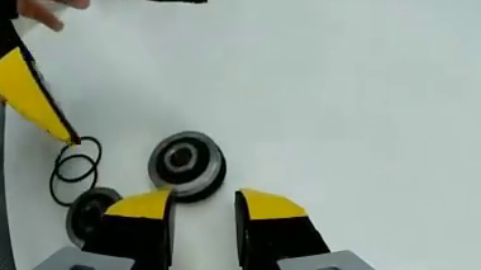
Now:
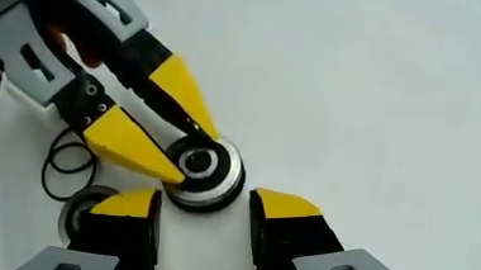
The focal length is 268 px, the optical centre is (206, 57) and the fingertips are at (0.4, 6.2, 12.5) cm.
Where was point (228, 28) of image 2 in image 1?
[209, 33]
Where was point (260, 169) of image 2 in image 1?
[246, 169]
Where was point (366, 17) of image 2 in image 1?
[345, 5]
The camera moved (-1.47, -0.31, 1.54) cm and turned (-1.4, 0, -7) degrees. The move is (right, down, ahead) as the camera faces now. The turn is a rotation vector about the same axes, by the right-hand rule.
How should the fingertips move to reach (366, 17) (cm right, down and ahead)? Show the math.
Match in image 1: (345, 5)
Lens distortion: too large to triangulate
Depth by eye ≈ 25.2 cm
Right of the camera ≈ 17.5 cm
Down from the camera ≈ -4.4 cm
Offset = (right, down, depth) - fingertips = (17.5, -4.4, 25.2) - (0.4, 6.2, 12.5) = (17.1, -10.6, 12.7) cm
Between the fingers? no
